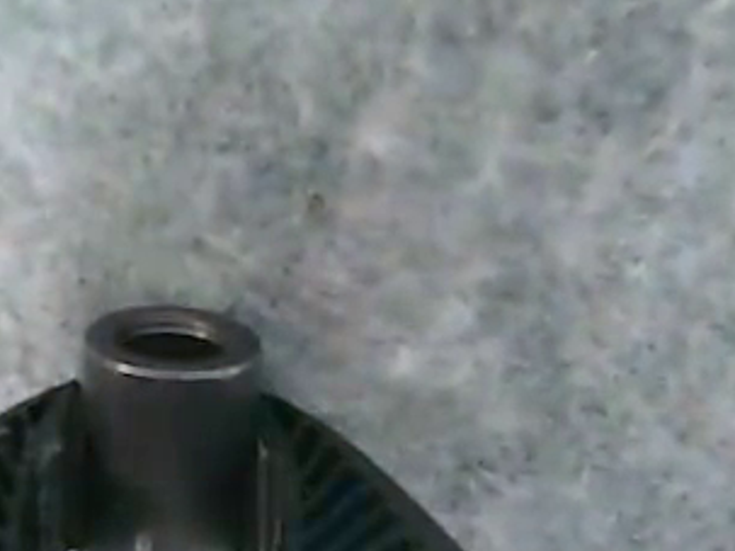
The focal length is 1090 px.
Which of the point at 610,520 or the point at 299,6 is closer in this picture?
the point at 299,6

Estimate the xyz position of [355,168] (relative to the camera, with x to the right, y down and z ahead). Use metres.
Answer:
(-0.001, -0.012, 0.119)

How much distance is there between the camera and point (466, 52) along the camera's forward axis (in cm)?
11.6

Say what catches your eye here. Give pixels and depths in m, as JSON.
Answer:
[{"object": "counter", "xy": [600, 30], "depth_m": 0.117}, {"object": "upright sleeve", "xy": [166, 503], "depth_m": 0.110}]

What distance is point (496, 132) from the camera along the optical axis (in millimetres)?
119

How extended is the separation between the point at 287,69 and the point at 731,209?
51 millimetres

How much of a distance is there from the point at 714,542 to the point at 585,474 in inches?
0.73

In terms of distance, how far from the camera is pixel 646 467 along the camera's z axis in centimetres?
13.4

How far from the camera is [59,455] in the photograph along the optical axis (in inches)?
4.20

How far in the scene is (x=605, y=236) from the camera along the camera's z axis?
124 millimetres

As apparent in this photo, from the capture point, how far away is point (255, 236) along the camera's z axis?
0.394 feet

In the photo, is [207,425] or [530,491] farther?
[530,491]

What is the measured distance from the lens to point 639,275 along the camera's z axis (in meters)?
0.126

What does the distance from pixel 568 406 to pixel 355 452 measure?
30mm

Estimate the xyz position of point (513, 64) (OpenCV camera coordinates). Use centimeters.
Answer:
(1.5, -2.2, 11.7)

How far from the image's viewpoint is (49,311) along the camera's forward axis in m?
0.120
